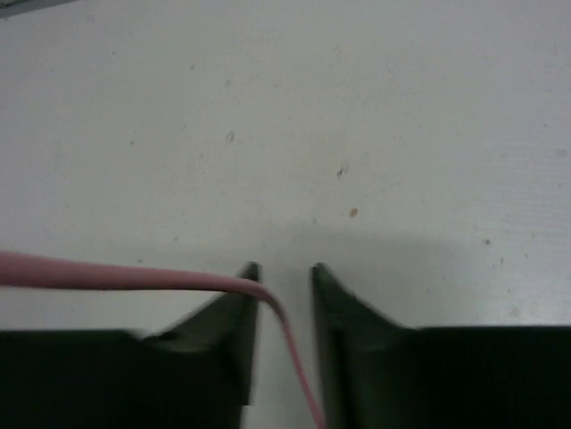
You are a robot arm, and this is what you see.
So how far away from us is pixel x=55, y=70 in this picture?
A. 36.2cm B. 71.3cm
A
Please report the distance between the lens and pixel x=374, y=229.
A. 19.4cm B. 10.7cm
A
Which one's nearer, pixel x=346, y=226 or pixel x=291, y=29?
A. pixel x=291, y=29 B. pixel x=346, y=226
B
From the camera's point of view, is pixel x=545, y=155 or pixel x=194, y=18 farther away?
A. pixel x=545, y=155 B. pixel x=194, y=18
B
